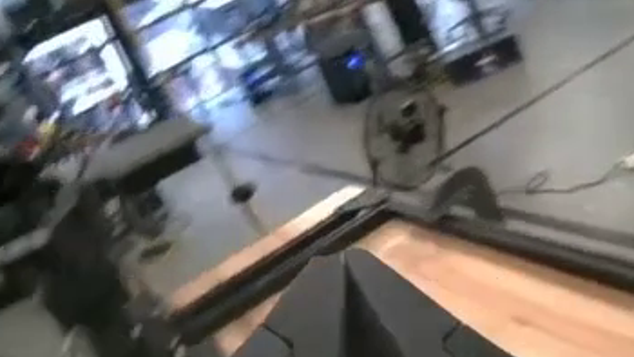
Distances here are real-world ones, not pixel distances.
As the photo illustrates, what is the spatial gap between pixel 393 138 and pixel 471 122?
89.0 centimetres

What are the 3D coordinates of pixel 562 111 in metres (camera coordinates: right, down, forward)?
(1.324, -0.364, 3.225)

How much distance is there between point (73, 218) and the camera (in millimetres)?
441

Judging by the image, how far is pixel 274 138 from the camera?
532.7 cm

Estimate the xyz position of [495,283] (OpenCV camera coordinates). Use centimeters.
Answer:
(16.4, 9.7, 55.1)

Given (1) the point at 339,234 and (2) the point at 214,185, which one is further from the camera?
(2) the point at 214,185

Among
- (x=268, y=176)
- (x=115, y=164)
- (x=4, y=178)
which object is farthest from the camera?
(x=268, y=176)

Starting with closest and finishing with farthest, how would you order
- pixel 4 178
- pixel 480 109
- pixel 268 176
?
pixel 4 178
pixel 480 109
pixel 268 176

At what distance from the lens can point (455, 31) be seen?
4787mm

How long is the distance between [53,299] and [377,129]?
2531 millimetres

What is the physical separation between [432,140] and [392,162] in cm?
23.8

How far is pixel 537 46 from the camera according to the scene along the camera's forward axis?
14.911ft

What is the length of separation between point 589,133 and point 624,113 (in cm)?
19.7

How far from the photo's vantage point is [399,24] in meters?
4.715

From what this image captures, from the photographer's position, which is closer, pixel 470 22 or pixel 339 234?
pixel 339 234

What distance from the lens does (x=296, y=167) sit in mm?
4426

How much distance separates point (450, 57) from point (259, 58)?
1637mm

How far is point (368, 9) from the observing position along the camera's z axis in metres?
4.676

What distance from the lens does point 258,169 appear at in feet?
15.848

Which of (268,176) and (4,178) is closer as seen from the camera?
(4,178)

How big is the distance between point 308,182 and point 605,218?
84.03 inches

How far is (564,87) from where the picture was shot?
3524 mm

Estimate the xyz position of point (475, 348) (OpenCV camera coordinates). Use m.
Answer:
(0.018, 0.020, 0.069)
